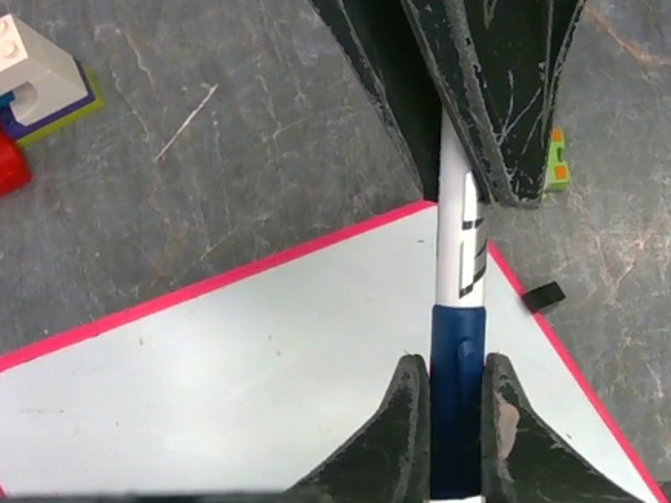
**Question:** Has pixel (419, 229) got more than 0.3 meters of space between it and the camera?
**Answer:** Yes.

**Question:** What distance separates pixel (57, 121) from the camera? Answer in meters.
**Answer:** 0.52 meters.

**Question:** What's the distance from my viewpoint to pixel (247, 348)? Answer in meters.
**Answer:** 0.32 meters.

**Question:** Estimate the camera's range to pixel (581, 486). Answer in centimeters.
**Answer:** 7 centimeters.

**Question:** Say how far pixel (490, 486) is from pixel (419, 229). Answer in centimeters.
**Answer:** 31 centimeters.

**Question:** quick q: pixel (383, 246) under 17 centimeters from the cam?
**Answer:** No.

